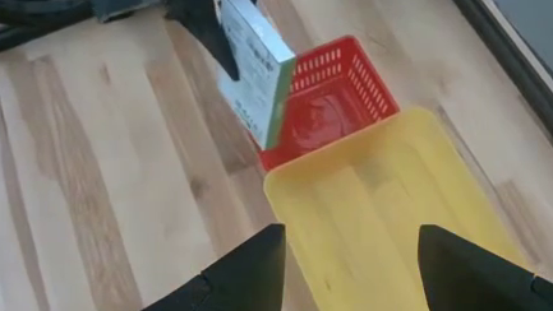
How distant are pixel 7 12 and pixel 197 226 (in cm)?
35.2

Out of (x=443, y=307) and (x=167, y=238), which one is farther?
(x=167, y=238)

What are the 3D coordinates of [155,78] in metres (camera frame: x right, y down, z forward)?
(-0.150, -0.096, 0.535)

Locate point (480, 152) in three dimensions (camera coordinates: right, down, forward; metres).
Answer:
(0.234, -0.004, 0.454)

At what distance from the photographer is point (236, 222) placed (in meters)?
0.456

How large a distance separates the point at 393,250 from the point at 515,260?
119 mm

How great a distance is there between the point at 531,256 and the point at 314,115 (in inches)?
11.15

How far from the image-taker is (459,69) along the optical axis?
49.5 cm

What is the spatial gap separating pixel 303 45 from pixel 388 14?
0.396ft

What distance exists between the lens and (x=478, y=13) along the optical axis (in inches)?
20.02

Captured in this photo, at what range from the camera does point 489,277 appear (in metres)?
0.070

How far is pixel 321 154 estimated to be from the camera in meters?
0.417

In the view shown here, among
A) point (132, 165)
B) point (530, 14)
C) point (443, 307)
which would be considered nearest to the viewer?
point (443, 307)

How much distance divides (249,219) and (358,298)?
14.2 cm

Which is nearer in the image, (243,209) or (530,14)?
(243,209)

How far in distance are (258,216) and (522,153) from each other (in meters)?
0.308

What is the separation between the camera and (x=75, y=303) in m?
0.443

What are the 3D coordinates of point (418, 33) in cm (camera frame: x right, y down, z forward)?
(18.2, -15.6, 52.0)

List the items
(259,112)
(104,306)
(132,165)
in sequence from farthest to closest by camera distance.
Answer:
(132,165) > (104,306) > (259,112)

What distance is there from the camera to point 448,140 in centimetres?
39.6

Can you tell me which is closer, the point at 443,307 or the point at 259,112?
the point at 443,307

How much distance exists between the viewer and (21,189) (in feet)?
1.633

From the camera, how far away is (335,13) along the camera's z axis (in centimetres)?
54.4
